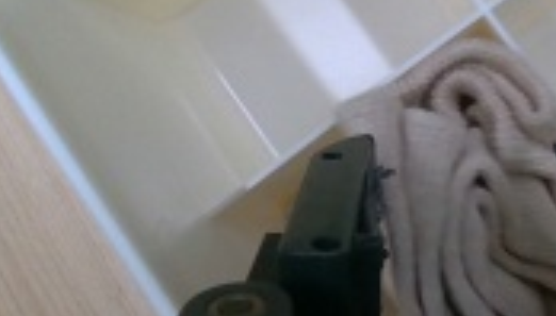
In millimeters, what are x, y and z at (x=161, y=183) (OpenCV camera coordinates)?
(-20, 4, 130)

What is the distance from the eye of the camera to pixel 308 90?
0.586ft

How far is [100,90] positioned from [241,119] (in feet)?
0.18

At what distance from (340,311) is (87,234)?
5.41 inches

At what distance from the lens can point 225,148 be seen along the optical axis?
0.18m

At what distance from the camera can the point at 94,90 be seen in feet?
0.43

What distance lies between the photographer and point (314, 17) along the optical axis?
0.18 meters

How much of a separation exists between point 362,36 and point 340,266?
0.371 feet

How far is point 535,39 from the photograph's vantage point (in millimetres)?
161

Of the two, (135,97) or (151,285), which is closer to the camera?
(151,285)

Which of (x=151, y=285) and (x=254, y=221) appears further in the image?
(x=254, y=221)

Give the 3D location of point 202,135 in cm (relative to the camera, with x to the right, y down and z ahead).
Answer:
(-1.8, -0.6, 18.4)

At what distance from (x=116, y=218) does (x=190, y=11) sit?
92mm

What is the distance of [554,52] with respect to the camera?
160 mm

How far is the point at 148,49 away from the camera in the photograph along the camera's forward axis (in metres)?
0.17

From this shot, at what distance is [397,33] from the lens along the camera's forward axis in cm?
17.3

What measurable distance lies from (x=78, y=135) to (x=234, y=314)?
55mm

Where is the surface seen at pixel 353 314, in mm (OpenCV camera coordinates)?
(8, 16, 72)

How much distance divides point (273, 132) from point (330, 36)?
1.12 inches

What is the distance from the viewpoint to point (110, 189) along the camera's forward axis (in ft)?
0.37
